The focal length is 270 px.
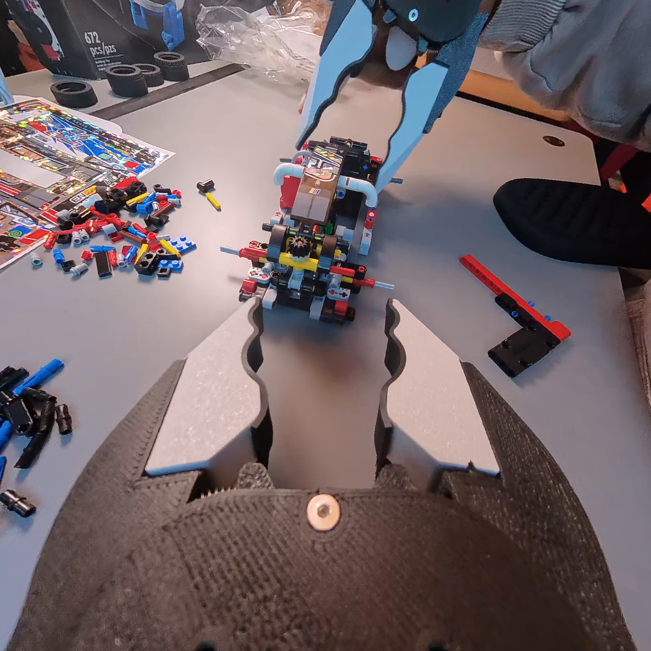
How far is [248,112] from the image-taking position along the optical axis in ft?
1.246

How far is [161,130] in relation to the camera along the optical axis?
325mm

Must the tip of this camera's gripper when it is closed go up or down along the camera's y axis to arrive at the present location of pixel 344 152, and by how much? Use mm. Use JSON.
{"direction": "up", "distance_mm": 115}

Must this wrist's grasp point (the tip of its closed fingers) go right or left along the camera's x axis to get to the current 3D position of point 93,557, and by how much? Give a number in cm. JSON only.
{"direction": "left", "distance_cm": 4.0}

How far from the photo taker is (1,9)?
1196 mm

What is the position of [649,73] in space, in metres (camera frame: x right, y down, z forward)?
(0.275, -0.214, 0.231)

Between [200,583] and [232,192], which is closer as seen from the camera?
[200,583]

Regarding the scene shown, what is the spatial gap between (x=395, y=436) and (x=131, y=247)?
0.773ft

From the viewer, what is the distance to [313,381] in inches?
6.91

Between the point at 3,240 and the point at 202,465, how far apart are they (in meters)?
0.277

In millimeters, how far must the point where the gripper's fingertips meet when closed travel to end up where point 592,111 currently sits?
339

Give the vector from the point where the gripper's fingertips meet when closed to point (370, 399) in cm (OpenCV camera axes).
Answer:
(2.9, 6.1, 2.1)

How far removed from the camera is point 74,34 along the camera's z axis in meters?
0.343

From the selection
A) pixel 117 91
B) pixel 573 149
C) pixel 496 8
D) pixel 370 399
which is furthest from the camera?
pixel 573 149

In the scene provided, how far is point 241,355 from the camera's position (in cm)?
9.3

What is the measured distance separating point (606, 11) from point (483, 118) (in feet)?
0.904

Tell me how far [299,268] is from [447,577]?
15.2 cm

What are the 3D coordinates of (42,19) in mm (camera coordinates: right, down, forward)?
(-345, -373, 333)

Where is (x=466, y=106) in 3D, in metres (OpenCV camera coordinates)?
(0.252, -0.394, 0.490)

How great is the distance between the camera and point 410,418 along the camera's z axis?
7.2cm

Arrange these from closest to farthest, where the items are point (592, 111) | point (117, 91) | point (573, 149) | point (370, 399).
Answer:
point (370, 399)
point (592, 111)
point (117, 91)
point (573, 149)

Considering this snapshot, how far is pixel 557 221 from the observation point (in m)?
0.276

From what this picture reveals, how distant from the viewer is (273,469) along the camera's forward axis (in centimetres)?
14.6

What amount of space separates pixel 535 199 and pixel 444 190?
0.311 feet

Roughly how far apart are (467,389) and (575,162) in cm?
53.3

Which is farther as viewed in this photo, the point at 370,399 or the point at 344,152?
the point at 344,152

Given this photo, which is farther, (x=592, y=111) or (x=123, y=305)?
(x=592, y=111)
